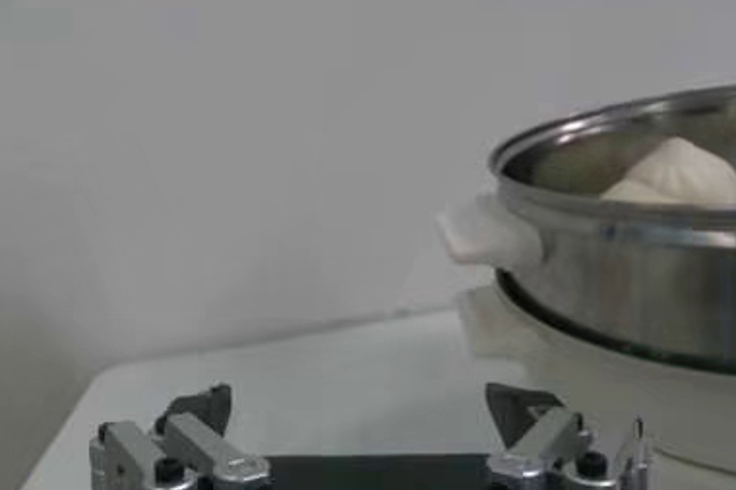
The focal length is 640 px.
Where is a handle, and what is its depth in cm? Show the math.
Pixel: (490, 237)
Opposite edges: (452, 256), (525, 221)
Size in the image = √((525 − 452)² + (256 − 221)²) = 81 px
True size ≈ 4.2 cm
Distance = focal length × true size / size in the image = 640 × 4.2 / 81 = 33.2 cm
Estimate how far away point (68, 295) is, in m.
0.71
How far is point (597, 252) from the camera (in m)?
0.29
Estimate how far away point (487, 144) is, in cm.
66.0
